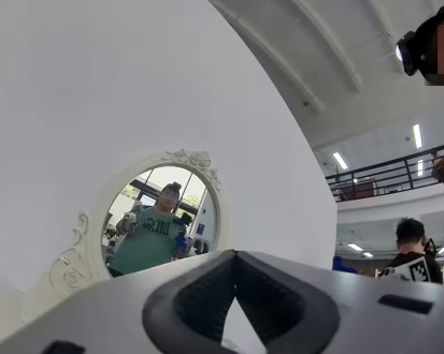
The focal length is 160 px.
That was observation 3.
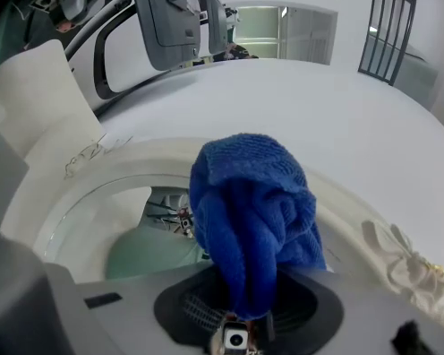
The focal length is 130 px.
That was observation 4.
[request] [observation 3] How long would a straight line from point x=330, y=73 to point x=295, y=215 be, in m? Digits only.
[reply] 4.76
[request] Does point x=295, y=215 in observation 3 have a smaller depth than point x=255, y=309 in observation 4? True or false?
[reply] False.
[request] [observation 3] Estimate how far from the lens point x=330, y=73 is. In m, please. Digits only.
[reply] 3.53
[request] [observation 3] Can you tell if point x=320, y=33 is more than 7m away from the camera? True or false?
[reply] False.
